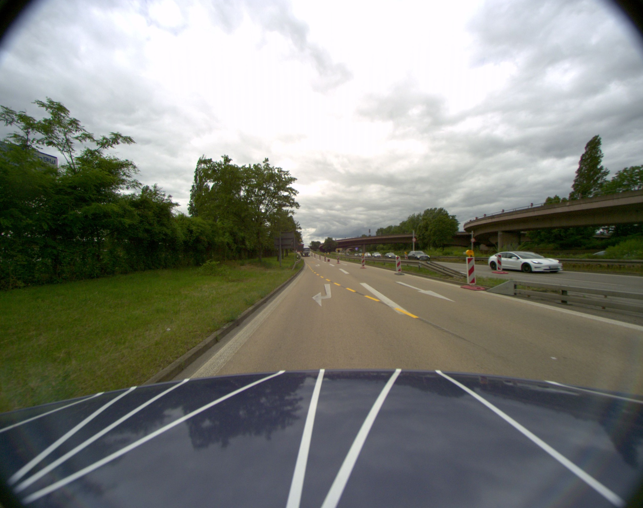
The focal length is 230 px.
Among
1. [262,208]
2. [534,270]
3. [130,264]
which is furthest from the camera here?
[262,208]

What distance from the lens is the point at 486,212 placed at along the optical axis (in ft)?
152

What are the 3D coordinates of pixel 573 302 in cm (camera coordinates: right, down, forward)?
(777, 141, 698)

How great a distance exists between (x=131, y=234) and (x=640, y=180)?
6063 cm

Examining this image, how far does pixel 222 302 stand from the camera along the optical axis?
699 cm

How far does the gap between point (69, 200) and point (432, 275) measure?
16526 millimetres

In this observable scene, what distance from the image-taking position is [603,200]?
2334 cm

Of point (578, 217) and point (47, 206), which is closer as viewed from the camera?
point (47, 206)

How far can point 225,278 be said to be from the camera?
1351 cm

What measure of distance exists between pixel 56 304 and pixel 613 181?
66.2 m

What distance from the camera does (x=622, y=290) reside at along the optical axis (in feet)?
28.5

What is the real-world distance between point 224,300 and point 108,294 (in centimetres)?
381

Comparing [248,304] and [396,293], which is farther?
[396,293]

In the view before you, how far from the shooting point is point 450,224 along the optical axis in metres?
69.2

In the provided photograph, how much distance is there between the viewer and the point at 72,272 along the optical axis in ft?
28.7

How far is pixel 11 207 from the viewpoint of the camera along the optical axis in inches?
262

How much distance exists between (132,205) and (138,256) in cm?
274

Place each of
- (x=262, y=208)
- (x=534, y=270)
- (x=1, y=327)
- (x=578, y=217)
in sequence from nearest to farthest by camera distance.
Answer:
(x=1, y=327), (x=534, y=270), (x=262, y=208), (x=578, y=217)

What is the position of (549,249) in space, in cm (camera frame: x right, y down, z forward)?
(4052, -119, 4033)

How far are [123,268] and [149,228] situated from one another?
2.32m

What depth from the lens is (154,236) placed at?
11914mm

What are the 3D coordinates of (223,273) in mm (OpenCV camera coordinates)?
(-6868, 1198, 15601)

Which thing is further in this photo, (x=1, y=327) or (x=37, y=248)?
(x=37, y=248)
